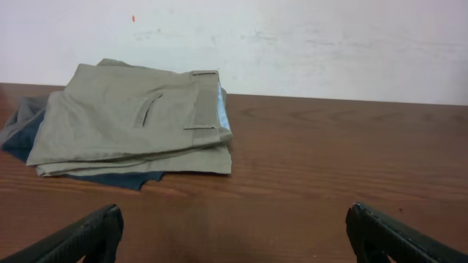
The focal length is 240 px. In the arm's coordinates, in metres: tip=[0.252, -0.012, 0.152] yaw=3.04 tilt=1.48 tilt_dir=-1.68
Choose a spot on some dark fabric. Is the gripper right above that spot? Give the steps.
Dark fabric: at (18, 145)
Where the gripper would land: below the image
Offset right in the image ≈ -0.321 m
Offset up in the image ≈ 0.233 m
Image right, in the arm's axes = (cos(yaw), sin(yaw)) = (cos(3.04), sin(3.04)) = (-0.995, 0.101)
Image up, in the arm's axes = (-sin(yaw), cos(yaw)) = (-0.101, -0.995)
Move = offset right * image right + offset up * image up = -0.321 * (-0.995, 0.101) + 0.233 * (-0.101, -0.995) = (0.296, -0.264) m
New position = tip + move = (0.252, -0.012) + (0.296, -0.264) = (0.548, -0.276) m
Distance to move = sqrt(0.296^2 + (-0.264)^2) = 0.397 m
Lined up (within 0.02 m)? 0.397 >= 0.02, so no
